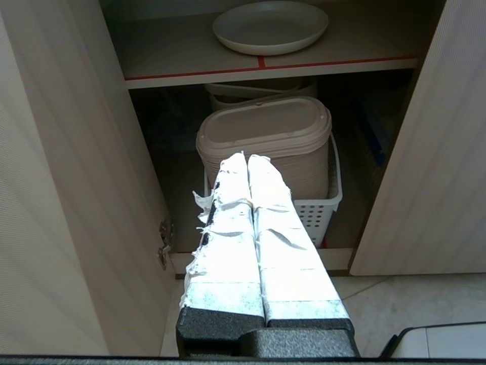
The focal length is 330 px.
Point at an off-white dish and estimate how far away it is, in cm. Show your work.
Location: (271, 26)
Edges: (213, 32), (327, 25)
Apparent span = sqrt((327 - 213)^2 + (32 - 25)^2) = 114 px
Real span ≈ 19.8 cm
Distance = focal length * real span / apparent span = 330 * 19.8 / 114 = 57.3 cm
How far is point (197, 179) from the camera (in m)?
0.95
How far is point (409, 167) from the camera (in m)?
0.49
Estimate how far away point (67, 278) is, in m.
0.36
